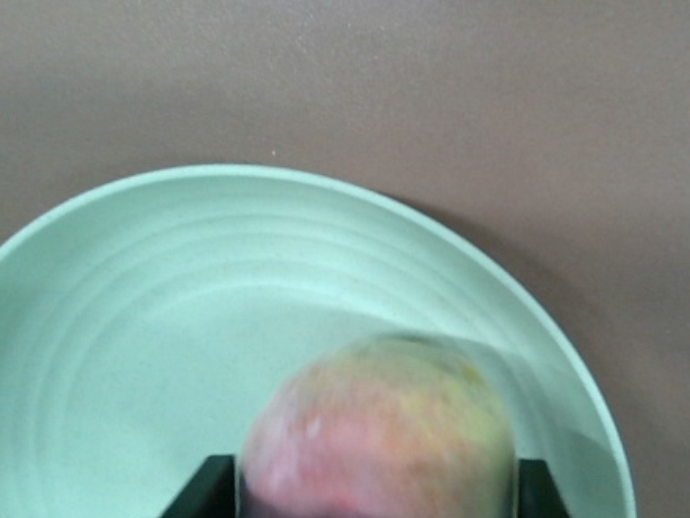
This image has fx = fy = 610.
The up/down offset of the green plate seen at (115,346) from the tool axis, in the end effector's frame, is 2.8 cm up.
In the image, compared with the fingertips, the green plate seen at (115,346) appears higher.
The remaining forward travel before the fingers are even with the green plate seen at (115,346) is 3.6 cm.
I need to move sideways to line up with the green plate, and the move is 8.8 cm left.
